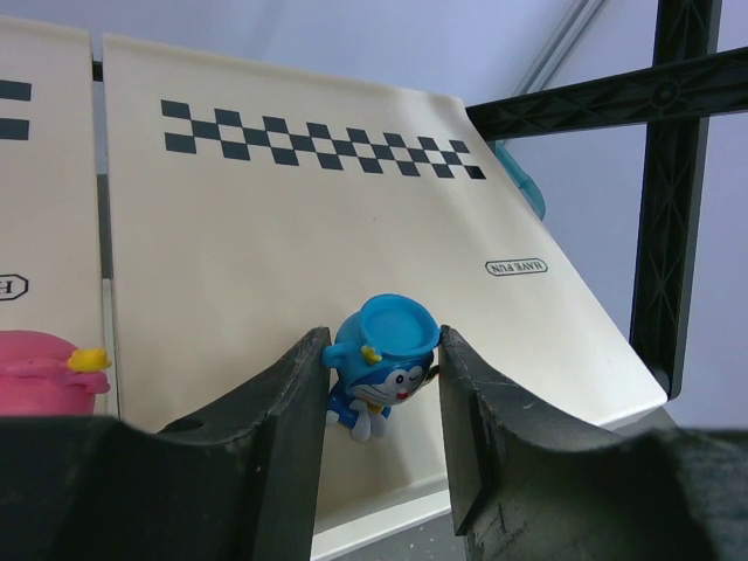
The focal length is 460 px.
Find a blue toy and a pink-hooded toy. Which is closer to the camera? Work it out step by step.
Blue toy: at (380, 355), depth ≈ 11.9 cm
Pink-hooded toy: at (50, 376), depth ≈ 8.5 cm
Compare the depths: 8.5 < 11.9
Closer: pink-hooded toy
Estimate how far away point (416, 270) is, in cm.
21.3
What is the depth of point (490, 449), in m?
0.069
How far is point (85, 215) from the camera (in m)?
0.162
